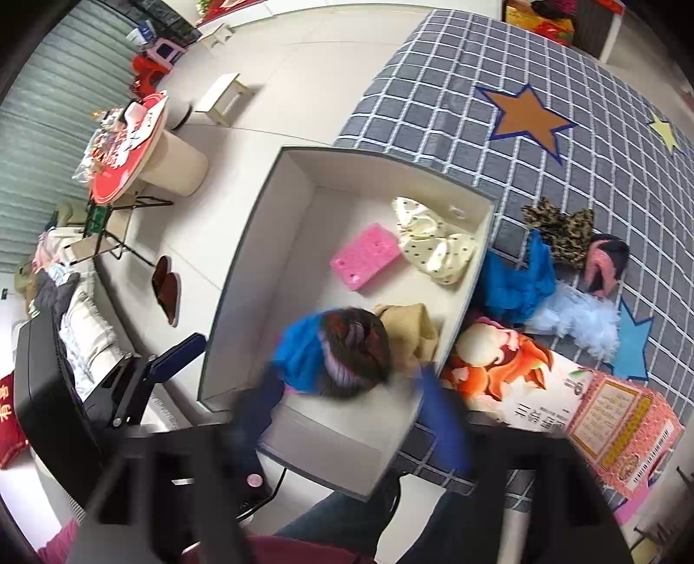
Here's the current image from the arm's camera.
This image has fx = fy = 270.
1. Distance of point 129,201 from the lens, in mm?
About 987 mm from the camera.
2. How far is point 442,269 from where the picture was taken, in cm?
That's 22.6 cm.
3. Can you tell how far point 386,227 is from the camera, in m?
Looks like 0.292 m.
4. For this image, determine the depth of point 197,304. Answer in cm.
I'd say 110.3 cm.
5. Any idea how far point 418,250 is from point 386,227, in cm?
Best guess: 7.8 cm.
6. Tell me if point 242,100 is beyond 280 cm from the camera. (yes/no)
no
